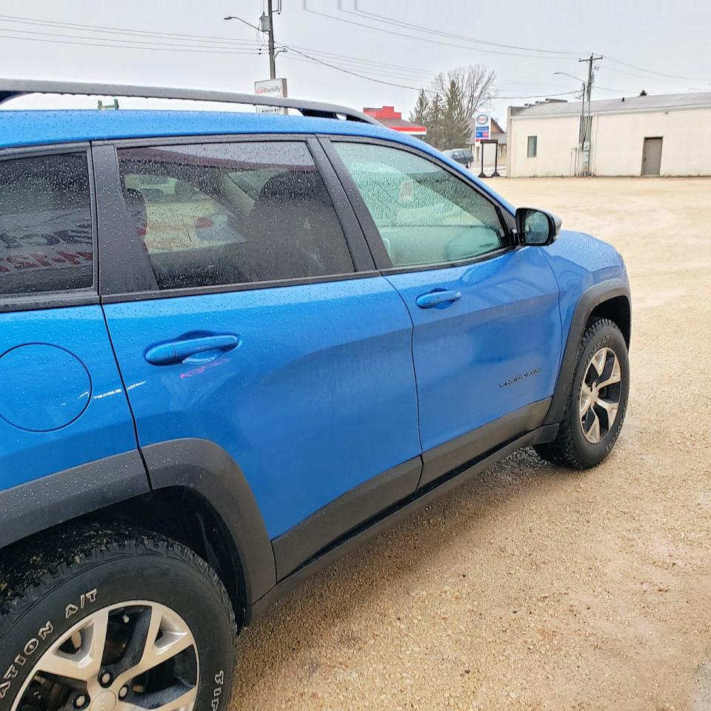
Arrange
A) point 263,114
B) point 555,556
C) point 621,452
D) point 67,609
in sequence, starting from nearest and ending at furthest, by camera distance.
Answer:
point 67,609 < point 263,114 < point 555,556 < point 621,452

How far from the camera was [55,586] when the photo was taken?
1.48 meters

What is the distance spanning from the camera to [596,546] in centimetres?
297

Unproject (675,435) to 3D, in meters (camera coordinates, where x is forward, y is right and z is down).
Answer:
(4.07, 1.91, 0.48)

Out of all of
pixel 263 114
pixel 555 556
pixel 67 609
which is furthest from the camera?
pixel 555 556

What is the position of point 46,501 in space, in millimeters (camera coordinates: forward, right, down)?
(1459, -664, 312)

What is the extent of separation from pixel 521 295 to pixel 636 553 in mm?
1211

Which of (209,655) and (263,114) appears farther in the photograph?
(263,114)

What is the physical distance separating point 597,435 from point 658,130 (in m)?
42.4

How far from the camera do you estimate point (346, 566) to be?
2.88 m

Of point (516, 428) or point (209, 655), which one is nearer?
point (209, 655)

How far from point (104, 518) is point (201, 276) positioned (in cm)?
68

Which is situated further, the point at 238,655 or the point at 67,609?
the point at 238,655

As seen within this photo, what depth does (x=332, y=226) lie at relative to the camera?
225cm

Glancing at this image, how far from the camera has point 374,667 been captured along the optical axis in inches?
90.6

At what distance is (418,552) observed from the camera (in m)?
2.96

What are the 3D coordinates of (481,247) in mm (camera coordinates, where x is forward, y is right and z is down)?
(2850, 526, -452)

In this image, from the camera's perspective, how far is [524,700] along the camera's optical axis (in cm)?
216

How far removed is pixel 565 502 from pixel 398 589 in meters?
1.10

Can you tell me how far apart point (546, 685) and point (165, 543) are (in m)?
1.35

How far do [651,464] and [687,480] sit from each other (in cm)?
22

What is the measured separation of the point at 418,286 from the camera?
7.89ft

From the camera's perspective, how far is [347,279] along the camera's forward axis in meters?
2.22
